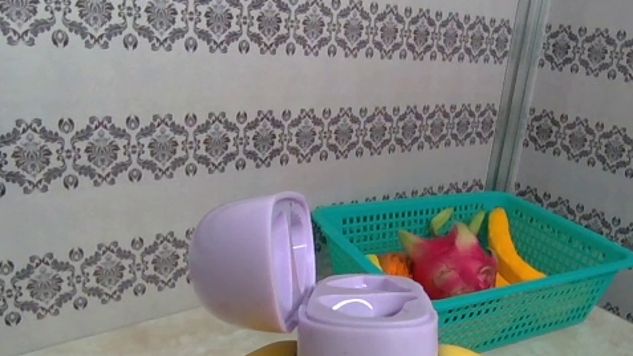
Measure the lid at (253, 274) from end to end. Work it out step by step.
Actual size ≈ 2.0 cm
Edge pixels: (245, 199), (259, 330)
Apparent size = √((259 − 245)² + (330 − 199)²) = 132 px
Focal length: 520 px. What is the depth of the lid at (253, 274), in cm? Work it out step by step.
Depth = focal length × actual size / apparent size = 520 × 2.0 / 132 = 7.9 cm
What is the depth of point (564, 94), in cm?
82.2
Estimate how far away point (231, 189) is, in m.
0.615
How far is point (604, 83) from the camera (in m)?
0.769
